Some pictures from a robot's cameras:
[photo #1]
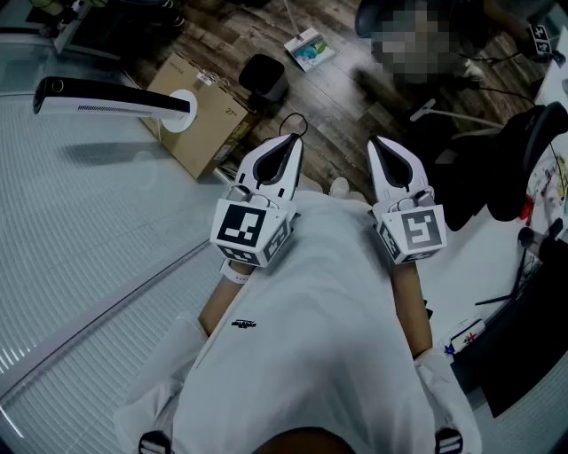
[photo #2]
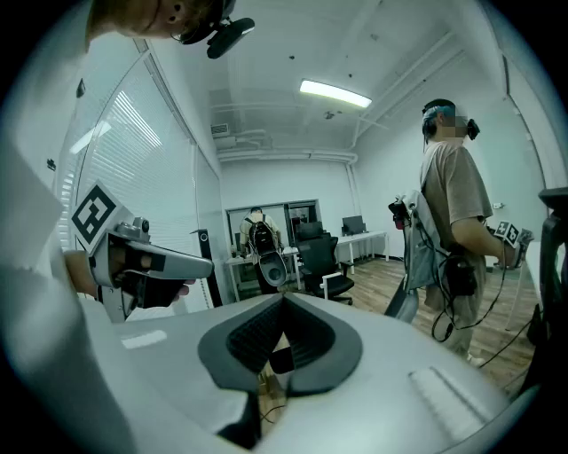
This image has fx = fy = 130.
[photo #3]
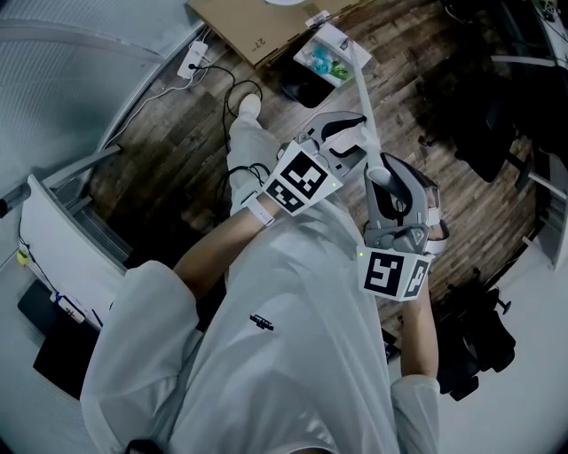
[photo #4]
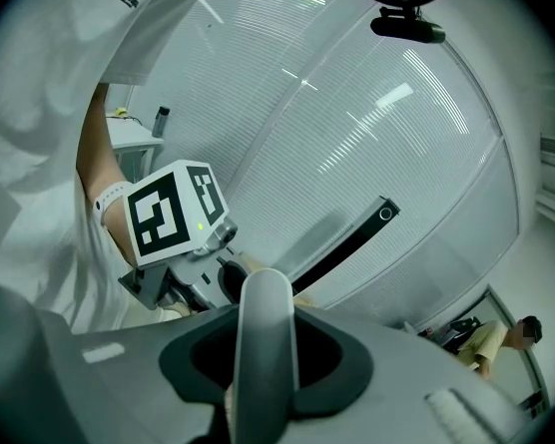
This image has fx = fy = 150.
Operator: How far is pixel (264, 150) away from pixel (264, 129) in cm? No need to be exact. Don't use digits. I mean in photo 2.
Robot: forty-five centimetres
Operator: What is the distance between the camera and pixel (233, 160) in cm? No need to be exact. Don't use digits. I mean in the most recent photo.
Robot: eighty-five centimetres
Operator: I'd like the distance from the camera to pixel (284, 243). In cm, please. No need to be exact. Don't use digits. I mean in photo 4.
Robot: one hundred four centimetres
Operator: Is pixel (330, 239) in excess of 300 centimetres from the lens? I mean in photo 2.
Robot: nope
